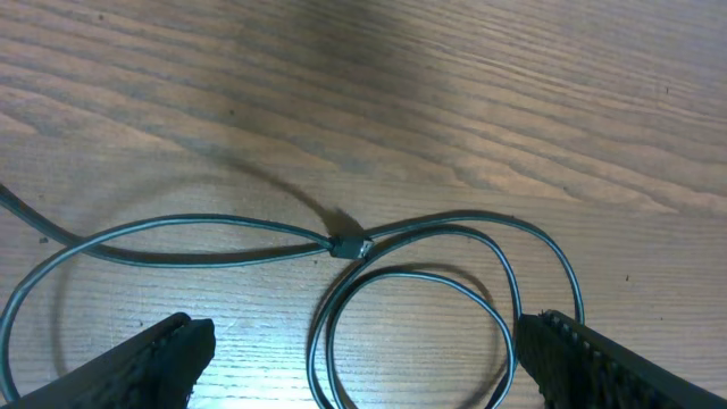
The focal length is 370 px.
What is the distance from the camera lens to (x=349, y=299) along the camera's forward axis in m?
0.23

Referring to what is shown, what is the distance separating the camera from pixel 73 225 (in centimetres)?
19.3

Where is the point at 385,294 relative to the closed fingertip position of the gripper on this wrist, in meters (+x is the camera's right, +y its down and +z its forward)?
(0.013, 0.024, 0.142)

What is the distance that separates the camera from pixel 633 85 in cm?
29.6

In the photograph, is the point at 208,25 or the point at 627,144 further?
the point at 627,144

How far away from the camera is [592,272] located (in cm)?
28.1

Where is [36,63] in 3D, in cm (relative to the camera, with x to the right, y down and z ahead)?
(-17.1, -7.4, 19.0)

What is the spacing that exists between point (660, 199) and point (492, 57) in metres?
0.19

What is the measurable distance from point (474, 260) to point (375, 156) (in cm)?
9.9

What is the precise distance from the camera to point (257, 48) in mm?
220

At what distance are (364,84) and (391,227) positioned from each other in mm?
94

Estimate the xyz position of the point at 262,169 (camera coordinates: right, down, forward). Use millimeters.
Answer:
(-61, -21, 219)

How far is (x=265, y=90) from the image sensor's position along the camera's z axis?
220 mm

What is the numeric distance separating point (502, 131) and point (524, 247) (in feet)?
0.28

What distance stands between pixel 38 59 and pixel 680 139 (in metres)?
0.45

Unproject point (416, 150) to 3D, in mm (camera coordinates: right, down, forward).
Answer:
(33, -36, 245)

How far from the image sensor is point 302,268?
0.22 meters

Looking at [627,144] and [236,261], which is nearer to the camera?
[236,261]

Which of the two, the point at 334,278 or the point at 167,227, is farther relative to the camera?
the point at 334,278

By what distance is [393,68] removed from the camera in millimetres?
242

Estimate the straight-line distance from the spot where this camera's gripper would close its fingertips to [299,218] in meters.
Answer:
0.14

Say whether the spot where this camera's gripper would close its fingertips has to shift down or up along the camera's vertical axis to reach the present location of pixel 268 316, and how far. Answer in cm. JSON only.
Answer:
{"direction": "down", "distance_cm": 3.2}

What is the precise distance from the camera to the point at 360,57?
23.6 cm

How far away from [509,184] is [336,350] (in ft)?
0.54

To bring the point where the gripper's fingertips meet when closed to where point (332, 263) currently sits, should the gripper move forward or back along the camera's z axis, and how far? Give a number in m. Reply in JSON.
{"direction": "forward", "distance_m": 0.133}
